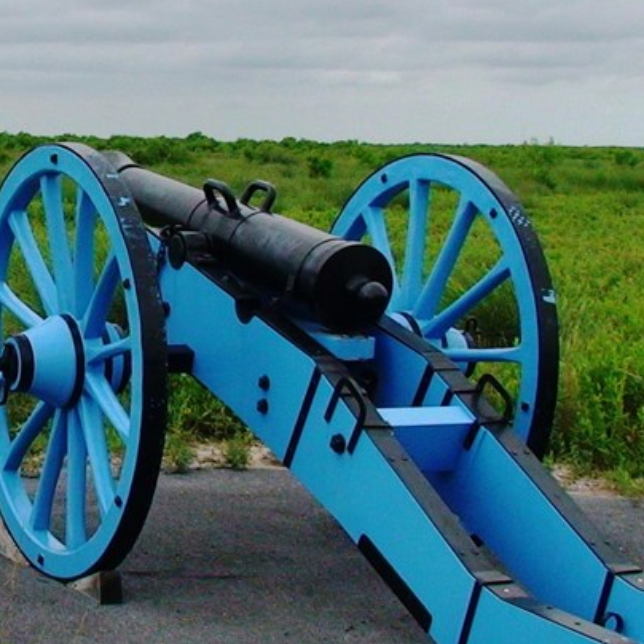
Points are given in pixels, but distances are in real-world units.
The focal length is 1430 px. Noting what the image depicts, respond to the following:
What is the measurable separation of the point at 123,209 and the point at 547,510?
5.06 feet

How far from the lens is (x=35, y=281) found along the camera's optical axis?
522cm

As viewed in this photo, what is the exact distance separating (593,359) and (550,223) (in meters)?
11.9

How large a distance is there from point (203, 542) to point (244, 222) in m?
1.22

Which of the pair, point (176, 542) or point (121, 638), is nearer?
point (121, 638)

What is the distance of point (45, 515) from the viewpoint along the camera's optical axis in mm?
4968

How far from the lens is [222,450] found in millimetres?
6658

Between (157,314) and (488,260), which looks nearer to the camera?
(157,314)

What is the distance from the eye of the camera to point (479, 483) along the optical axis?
435cm

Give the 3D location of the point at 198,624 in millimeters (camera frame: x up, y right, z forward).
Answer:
(-924, -379, 4391)

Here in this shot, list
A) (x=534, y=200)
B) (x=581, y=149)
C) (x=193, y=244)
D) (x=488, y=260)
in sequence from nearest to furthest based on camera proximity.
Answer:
(x=193, y=244) < (x=488, y=260) < (x=534, y=200) < (x=581, y=149)

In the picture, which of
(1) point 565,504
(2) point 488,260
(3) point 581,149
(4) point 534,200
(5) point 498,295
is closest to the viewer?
(1) point 565,504

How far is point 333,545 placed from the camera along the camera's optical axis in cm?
529

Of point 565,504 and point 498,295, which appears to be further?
point 498,295

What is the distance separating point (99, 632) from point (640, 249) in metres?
11.9

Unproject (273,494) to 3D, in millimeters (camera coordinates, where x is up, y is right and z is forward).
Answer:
(-721, -203, 5970)

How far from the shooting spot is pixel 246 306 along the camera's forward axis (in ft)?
15.3

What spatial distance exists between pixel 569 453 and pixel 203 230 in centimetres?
241

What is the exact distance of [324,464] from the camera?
4291 millimetres

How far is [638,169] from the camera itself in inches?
1239

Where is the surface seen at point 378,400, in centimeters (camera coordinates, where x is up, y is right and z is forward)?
(-27, 19, 484)

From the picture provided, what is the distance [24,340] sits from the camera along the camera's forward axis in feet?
15.5

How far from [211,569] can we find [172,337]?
0.83 metres
